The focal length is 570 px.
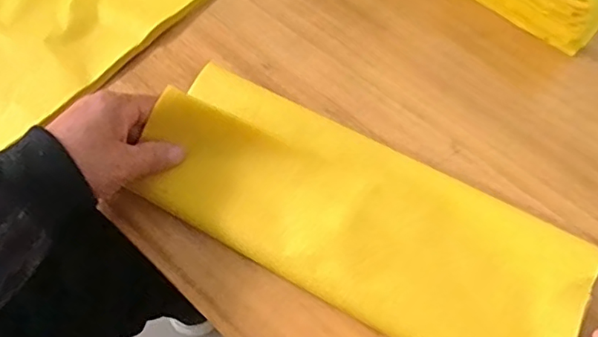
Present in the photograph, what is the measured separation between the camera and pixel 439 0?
493 millimetres

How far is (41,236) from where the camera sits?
34.8cm

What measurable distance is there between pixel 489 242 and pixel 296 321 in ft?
0.46

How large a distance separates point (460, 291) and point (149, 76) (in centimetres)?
29.2

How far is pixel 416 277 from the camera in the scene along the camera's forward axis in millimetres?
377

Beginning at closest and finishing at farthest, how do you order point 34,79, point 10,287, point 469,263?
point 10,287
point 469,263
point 34,79

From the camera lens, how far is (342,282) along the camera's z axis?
37.6 cm

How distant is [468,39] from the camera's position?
1.561 ft

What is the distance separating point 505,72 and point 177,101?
261 mm

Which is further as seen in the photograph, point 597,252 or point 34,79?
point 34,79

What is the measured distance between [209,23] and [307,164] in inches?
6.46

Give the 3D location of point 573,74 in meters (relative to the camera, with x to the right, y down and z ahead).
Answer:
(0.215, -0.075, 0.452)

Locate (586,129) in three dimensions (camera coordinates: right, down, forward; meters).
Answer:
(0.215, -0.029, 0.434)

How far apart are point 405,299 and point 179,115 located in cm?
19.9

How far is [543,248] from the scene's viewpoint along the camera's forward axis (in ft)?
1.27

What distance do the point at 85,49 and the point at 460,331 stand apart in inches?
14.13

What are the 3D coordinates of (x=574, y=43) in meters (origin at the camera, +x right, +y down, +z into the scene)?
(0.212, -0.097, 0.445)

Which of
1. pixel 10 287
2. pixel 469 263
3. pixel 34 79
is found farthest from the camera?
pixel 34 79

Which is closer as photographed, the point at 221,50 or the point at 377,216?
the point at 377,216

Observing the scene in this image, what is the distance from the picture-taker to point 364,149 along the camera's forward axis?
1.383 ft

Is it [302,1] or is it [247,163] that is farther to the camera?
[302,1]

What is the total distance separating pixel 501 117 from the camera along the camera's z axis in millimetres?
441

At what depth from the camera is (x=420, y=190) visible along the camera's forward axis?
40.5 centimetres
